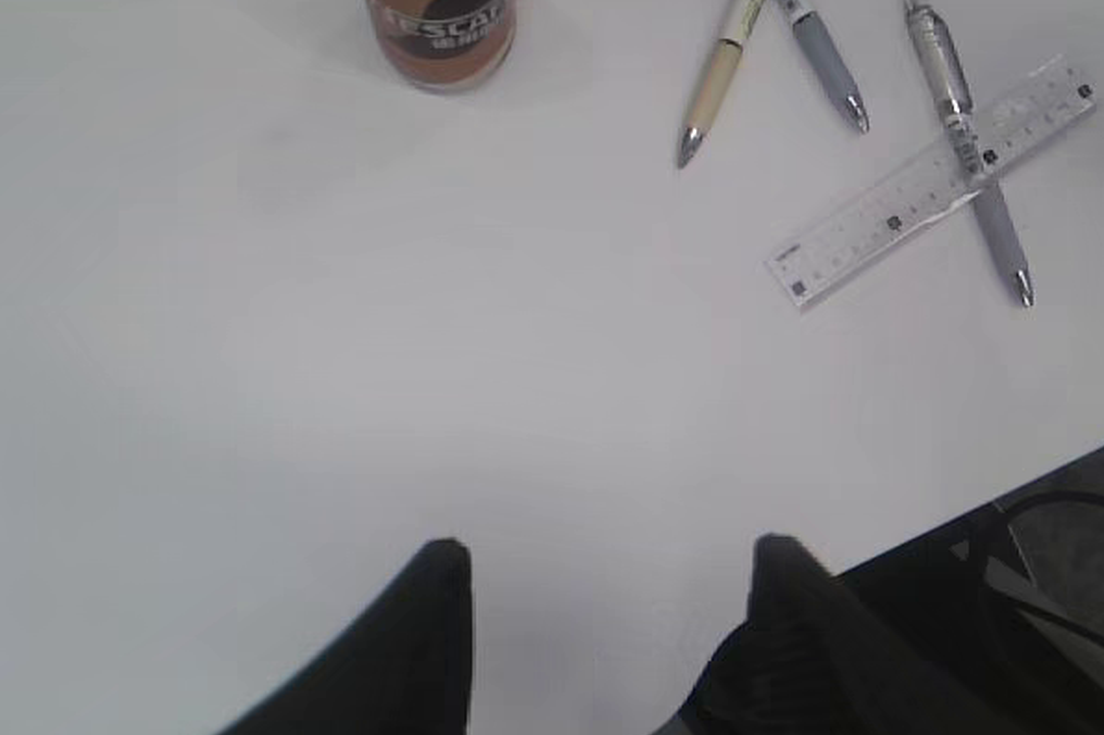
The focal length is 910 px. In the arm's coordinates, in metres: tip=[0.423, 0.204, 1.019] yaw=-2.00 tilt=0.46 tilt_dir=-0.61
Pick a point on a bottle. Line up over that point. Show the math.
Bottle: at (441, 4)
Going straight down, the gripper lands at: (545, 490)
Error right in the picture ≈ -0.041 m
Error up in the picture ≈ 0.169 m
Picture right, in the arm's axes = (cos(yaw), sin(yaw)) = (cos(-2.00), sin(-2.00)) = (-0.416, -0.909)
Picture up, in the arm's axes = (-sin(yaw), cos(yaw)) = (0.909, -0.416)
Move = error right * picture right + error up * picture up = -0.041 * (-0.416, -0.909) + 0.169 * (0.909, -0.416) = (0.171, -0.033) m
New position = tip + move = (0.423, 0.204) + (0.171, -0.033) = (0.594, 0.171) m
Distance to move = sqrt(0.171^2 + (-0.033)^2) = 0.174 m
Lined up already (within 0.02 m)? 0.174 >= 0.02, so no
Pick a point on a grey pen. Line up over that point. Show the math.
Grey pen: at (928, 28)
Going straight down, the gripper lands at: (545, 490)
Error right in the picture ≈ 0.164 m
Error up in the picture ≈ 0.202 m
Picture right, in the arm's axes = (cos(yaw), sin(yaw)) = (cos(-2.00), sin(-2.00)) = (-0.416, -0.909)
Picture up, in the arm's axes = (-sin(yaw), cos(yaw)) = (0.909, -0.416)
Move = error right * picture right + error up * picture up = 0.164 * (-0.416, -0.909) + 0.202 * (0.909, -0.416) = (0.115, -0.233) m
New position = tip + move = (0.423, 0.204) + (0.115, -0.233) = (0.538, -0.029) m
Distance to move = sqrt(0.115^2 + (-0.233)^2) = 0.260 m
Lined up already (within 0.02 m)? 0.260 >= 0.02, so no
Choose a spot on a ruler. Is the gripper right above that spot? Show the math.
Ruler: at (1023, 121)
Going straight down, the gripper lands at: (545, 490)
Error right in the picture ≈ 0.208 m
Error up in the picture ≈ 0.165 m
Picture right, in the arm's axes = (cos(yaw), sin(yaw)) = (cos(-2.00), sin(-2.00)) = (-0.416, -0.909)
Picture up, in the arm's axes = (-sin(yaw), cos(yaw)) = (0.909, -0.416)
Move = error right * picture right + error up * picture up = 0.208 * (-0.416, -0.909) + 0.165 * (0.909, -0.416) = (0.063, -0.258) m
New position = tip + move = (0.423, 0.204) + (0.063, -0.258) = (0.486, -0.054) m
Distance to move = sqrt(0.063^2 + (-0.258)^2) = 0.266 m
Lined up (within 0.02 m)? 0.266 >= 0.02, so no
